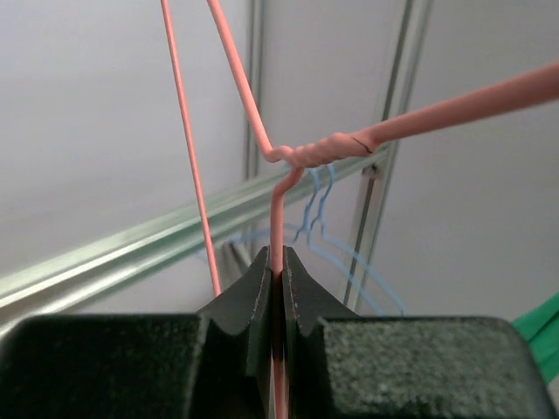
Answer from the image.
<question>Find the distance between the spot at pixel 196,309 and the camera. Reply in plain English.</question>
<answer>89.3cm, roughly.</answer>
<question>Need to know how much deeper the spot at pixel 229,164 is than the spot at pixel 382,13. Reply in plain English.</question>
<answer>My estimate is 25.7cm.</answer>
<question>Answer this for the image: the spot at pixel 143,164 closer to the camera than the spot at pixel 72,301? Write 1 for yes and 0 for no.</question>
<answer>0</answer>
<question>distance from camera to the spot at pixel 108,204? Reply in plain English.</question>
<answer>The spot at pixel 108,204 sits about 60.3cm away.</answer>
<question>If I'm looking through this camera, how far away is the spot at pixel 157,18? Reply in plain English.</question>
<answer>Maybe 56.8cm.</answer>
